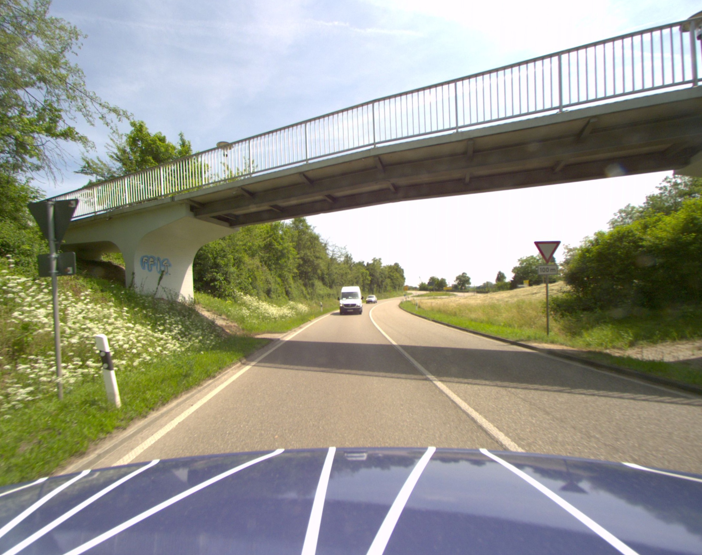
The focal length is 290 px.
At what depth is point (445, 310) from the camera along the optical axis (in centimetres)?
2352

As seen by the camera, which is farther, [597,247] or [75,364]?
[597,247]

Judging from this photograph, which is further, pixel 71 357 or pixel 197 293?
pixel 197 293

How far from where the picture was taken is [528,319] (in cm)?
1351

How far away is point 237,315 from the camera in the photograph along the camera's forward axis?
1450cm

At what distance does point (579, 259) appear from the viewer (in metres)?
13.4

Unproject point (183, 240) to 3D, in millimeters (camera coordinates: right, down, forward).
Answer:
(-7317, -1579, 12410)

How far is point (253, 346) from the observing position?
8.66 m

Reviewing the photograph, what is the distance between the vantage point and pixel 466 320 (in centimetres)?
1803

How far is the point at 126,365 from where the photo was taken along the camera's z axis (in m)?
5.20

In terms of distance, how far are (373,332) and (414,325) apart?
4.08 metres

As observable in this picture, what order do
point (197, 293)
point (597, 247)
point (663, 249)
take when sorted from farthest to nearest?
point (197, 293), point (597, 247), point (663, 249)

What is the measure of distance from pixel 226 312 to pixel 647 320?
15757mm

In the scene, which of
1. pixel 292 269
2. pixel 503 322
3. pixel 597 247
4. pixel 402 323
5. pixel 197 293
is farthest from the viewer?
pixel 292 269

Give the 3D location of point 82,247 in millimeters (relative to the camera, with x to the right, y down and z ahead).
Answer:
(-12553, -1389, 13031)

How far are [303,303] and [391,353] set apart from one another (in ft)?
79.9

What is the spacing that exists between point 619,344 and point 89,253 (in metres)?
23.9

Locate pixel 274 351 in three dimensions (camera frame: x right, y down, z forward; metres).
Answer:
(-2.48, 2.35, 9.02)

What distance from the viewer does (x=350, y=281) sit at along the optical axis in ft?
243

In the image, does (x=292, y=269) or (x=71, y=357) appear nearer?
(x=71, y=357)

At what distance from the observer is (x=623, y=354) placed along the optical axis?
8775 mm

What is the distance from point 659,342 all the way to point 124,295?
17353 millimetres

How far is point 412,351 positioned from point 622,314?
26.3 feet
